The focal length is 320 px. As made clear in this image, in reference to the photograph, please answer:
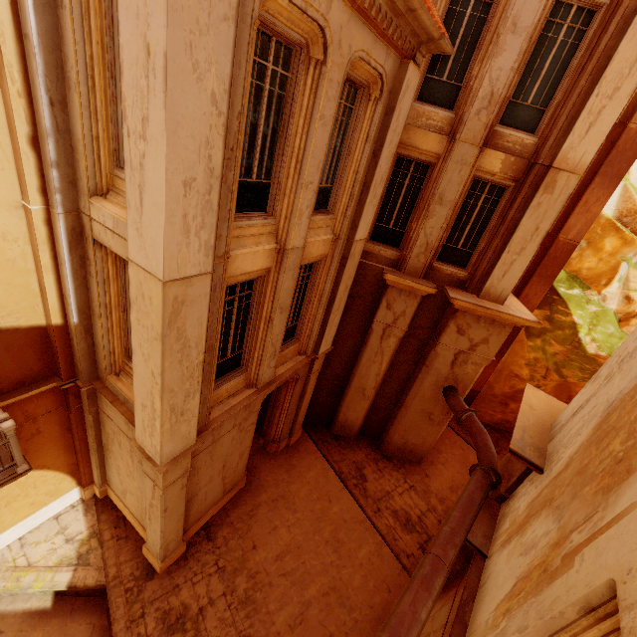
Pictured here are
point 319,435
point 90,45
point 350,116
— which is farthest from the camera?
point 319,435

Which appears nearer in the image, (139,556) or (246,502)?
(139,556)

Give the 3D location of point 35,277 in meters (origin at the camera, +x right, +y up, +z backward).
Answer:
(-5.31, 0.77, -5.97)

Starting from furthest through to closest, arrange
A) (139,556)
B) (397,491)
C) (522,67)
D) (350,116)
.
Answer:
(397,491) → (139,556) → (522,67) → (350,116)

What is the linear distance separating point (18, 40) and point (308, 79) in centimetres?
395

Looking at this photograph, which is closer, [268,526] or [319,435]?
[268,526]

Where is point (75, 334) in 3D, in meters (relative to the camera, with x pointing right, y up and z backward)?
(-4.98, -0.34, -6.51)

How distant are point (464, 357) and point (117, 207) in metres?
10.4

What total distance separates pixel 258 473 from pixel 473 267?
10065 millimetres

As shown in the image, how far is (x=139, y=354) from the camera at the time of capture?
5133 millimetres

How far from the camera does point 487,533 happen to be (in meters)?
7.03

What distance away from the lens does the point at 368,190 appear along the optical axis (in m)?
7.81

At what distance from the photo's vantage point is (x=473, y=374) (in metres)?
11.0

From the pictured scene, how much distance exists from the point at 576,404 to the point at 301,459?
893cm

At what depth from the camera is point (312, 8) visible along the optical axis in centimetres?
432

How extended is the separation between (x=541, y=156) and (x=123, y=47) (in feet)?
30.7

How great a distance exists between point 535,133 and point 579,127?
932 mm

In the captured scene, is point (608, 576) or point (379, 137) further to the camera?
point (379, 137)

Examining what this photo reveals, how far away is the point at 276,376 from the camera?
8906 millimetres

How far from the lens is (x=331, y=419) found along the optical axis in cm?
1383

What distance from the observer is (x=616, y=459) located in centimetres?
435

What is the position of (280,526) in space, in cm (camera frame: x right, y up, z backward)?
(-120, -652, -1000)

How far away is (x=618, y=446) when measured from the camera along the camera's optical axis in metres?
4.49
